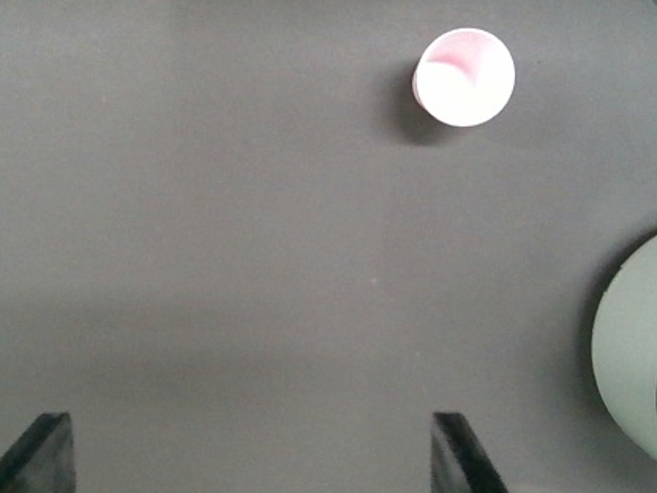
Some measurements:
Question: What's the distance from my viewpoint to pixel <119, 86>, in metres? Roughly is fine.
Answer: Its depth is about 0.55 m.

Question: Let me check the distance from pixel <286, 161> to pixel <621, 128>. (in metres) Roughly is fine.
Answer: ~0.31 m

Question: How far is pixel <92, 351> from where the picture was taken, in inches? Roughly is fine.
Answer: The camera is 23 in from pixel <92, 351>.

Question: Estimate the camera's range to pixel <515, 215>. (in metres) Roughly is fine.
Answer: It's about 0.59 m away.

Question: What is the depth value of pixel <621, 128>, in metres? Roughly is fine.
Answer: Approximately 0.58 m.

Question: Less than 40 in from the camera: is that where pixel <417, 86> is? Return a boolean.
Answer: True

